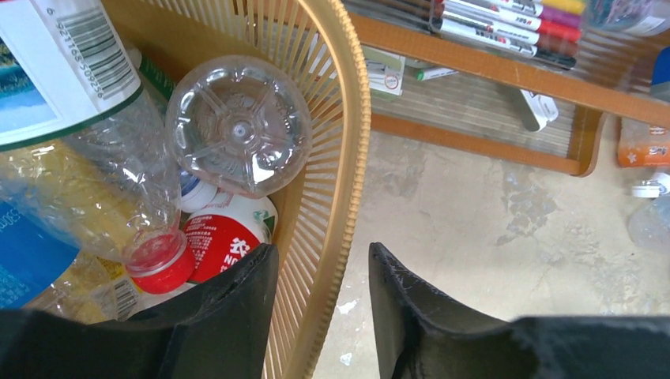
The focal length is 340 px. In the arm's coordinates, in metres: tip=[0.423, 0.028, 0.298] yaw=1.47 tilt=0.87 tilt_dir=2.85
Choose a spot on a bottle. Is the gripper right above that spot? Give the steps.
Bottle: pixel (89, 174)
Spot straight below the gripper: (322, 247)
Offset right in the image ≈ -0.087 m
Offset up in the image ≈ 0.030 m
Image right, in the arm's axes = (cos(yaw), sin(yaw)) = (cos(1.47), sin(1.47)) = (0.101, 0.995)
Image up, in the arm's axes = (-sin(yaw), cos(yaw)) = (-0.995, 0.101)
Move = offset right × image right + offset up × image up = -0.087 × (0.101, 0.995) + 0.030 × (-0.995, 0.101) = (-0.039, -0.084) m
Target = tip + move = (0.423, 0.028) + (-0.039, -0.084) = (0.384, -0.056) m
Distance to move = √((-0.039)² + (-0.084)²) = 0.093 m
Lined up (within 0.02 m)? 0.093 ≥ 0.02, so no
